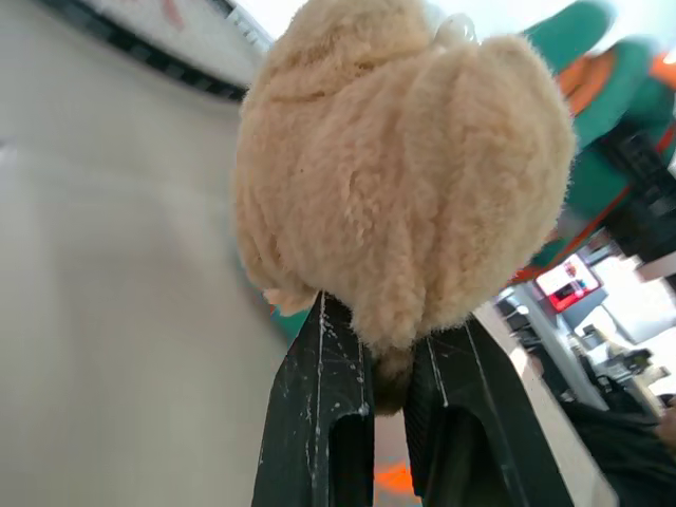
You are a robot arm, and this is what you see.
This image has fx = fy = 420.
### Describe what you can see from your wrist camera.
My two scratched black gripper fingers are pinching a fuzzy tan object that looks like a plush toy, above a pale, plain surface. Blurry green and orange shapes are behind it at the upper right. Further back on the right is a cluttered room with a lit screen showing red.

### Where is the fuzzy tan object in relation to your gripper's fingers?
The fuzzy tan object is held between the tips of the two black fingers.

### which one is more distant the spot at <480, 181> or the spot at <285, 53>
spot at <285, 53>

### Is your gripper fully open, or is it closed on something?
Closed on something soft

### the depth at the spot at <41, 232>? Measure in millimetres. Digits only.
180

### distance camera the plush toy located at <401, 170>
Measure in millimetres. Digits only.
61

